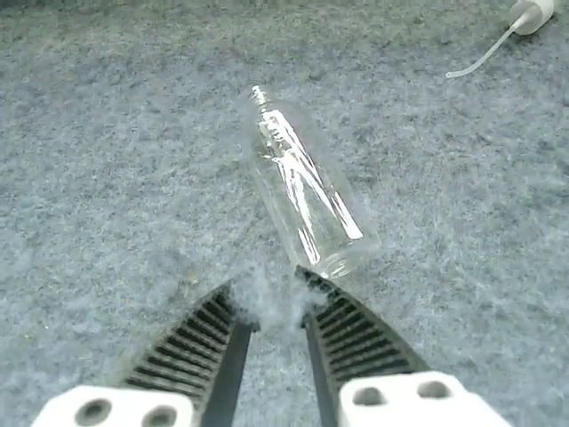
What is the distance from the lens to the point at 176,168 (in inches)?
9.15

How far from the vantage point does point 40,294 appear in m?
0.202

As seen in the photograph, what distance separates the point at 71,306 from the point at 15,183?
0.087 metres

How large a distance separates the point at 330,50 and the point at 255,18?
0.062 metres

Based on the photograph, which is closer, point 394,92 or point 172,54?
point 394,92

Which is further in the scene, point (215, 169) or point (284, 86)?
point (284, 86)

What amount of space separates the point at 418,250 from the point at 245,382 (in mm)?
105

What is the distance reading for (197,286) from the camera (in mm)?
200

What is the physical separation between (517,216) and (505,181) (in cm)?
2.1

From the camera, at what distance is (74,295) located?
0.660ft

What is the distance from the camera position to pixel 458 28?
272mm

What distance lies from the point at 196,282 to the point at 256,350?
0.149 ft

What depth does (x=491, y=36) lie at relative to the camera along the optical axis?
0.268 meters

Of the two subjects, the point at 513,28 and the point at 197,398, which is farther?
the point at 513,28

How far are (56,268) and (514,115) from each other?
0.885 feet

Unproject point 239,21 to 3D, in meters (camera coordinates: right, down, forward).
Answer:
(-0.032, -0.137, 0.286)

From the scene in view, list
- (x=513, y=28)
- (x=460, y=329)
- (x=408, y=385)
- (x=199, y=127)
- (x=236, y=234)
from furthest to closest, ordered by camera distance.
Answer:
(x=513, y=28)
(x=199, y=127)
(x=236, y=234)
(x=460, y=329)
(x=408, y=385)

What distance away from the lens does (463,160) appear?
0.744 ft

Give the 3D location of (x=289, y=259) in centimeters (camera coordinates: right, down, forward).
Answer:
(0.3, 2.3, 20.5)

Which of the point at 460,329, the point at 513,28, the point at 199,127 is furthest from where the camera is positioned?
the point at 513,28

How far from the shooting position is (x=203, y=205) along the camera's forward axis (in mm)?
221

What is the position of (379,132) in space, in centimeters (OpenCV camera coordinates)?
(5.6, -4.8, 23.8)

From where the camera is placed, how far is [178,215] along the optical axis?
21.9 cm
